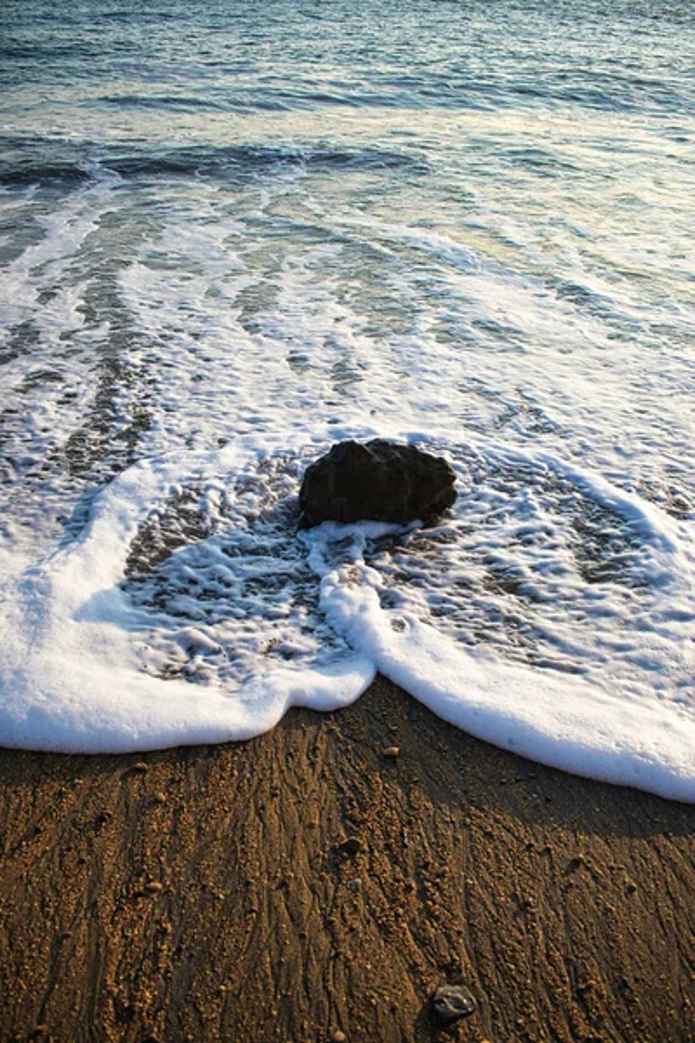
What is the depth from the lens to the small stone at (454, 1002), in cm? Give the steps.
Opposite edges: (431, 1004), (476, 1004)
Real span parallel to the image plane ≈ 10.8 cm
Span in the image = 476 − 431 = 45 px
Focal length ≈ 790 px
Distance = focal length × real span / span in the image = 790 × 10.8 / 45 = 189.6 cm
